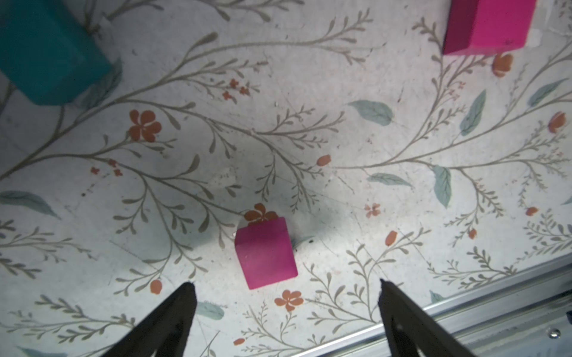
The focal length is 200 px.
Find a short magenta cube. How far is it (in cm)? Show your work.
Pixel: (263, 246)
Edge pixels: (239, 260), (291, 246)
Size in pixels = √((291 - 239)² + (260 - 246)²) = 54 px
Actual size ≈ 2.9 cm
Depth = focal length × actual size / size in pixels = 200 × 2.9 / 54 = 10.7 cm
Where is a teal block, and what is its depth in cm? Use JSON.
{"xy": [52, 60], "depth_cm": 7.3}
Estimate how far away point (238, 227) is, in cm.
11.7
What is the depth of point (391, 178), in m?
0.118
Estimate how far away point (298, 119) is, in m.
0.102
